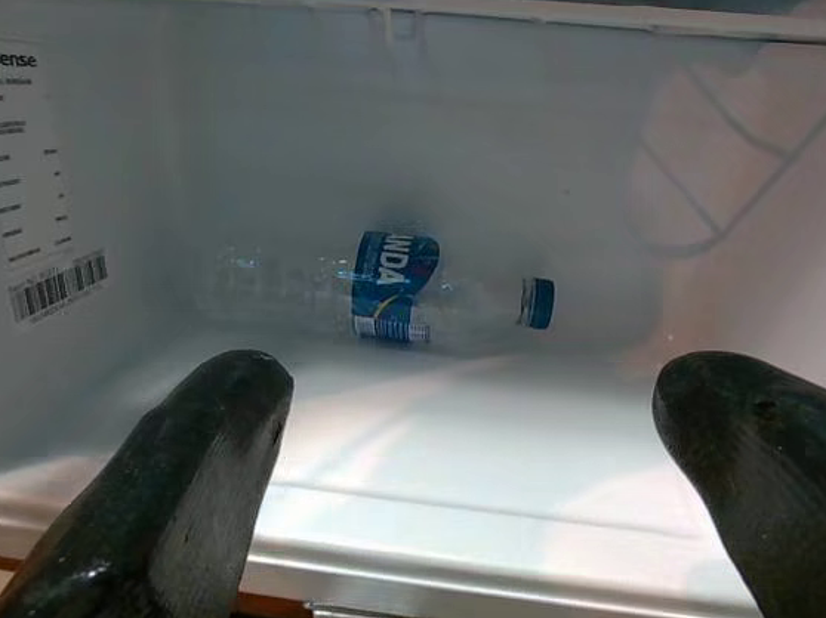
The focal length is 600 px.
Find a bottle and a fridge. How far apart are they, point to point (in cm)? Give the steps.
Bottle: pixel (394, 294), depth ≈ 33.3 cm
Fridge: pixel (681, 147), depth ≈ 32.1 cm
Offset in the image plane ≈ 17.5 cm
Depth offset = 33.3 - 32.1 = 1.2 cm
Distance = sqrt(offset in the image plane^2 + depth offset^2) = sqrt(17.5^2 + 1.2^2) = 17.5 cm
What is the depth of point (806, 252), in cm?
25.7
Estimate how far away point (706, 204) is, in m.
0.332
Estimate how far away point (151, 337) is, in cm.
34.6
